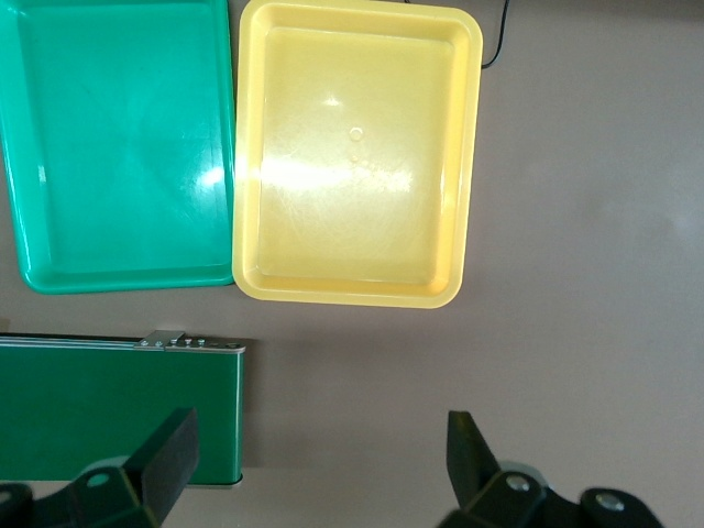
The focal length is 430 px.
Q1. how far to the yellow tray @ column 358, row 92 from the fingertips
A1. 16.5 inches

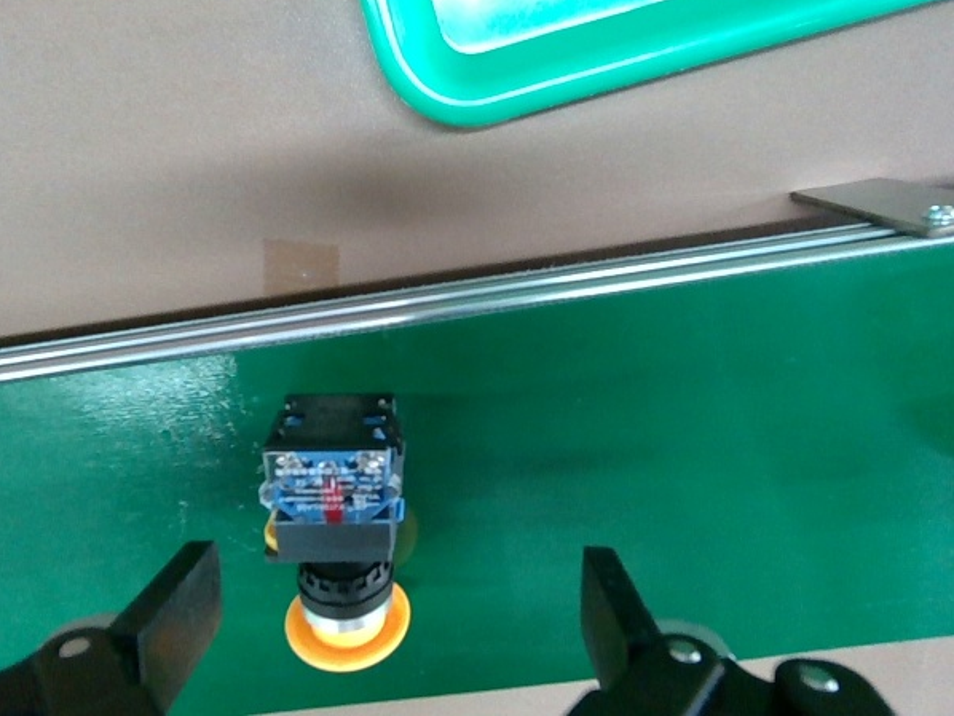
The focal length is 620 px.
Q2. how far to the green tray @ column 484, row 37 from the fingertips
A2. 6.6 inches

